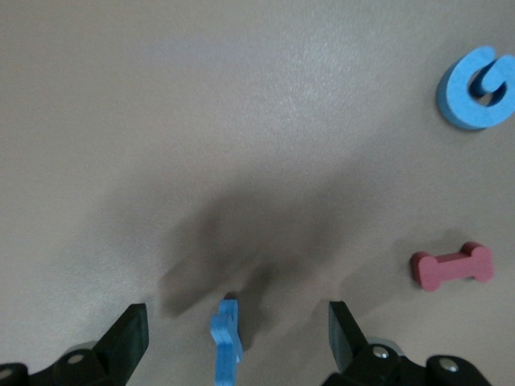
The lateral and vertical move bringing the gripper in line with the dark red letter is 9.8 cm right and 3.0 cm up.
